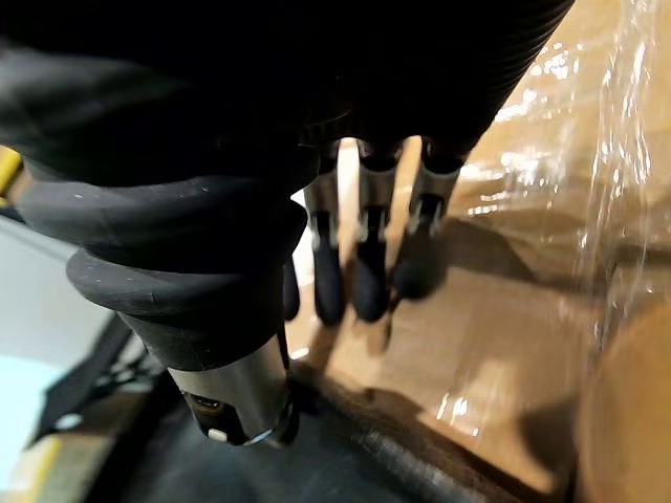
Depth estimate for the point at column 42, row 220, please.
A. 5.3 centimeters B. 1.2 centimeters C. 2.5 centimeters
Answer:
A.
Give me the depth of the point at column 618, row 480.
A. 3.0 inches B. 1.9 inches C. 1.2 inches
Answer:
B.
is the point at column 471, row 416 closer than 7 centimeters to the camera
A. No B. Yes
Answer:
A.
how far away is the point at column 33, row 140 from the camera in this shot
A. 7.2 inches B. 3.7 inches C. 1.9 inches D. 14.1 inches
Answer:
C.
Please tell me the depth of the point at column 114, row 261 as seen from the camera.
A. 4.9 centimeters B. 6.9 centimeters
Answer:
B.
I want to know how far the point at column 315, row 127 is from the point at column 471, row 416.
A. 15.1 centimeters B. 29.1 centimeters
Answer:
A.
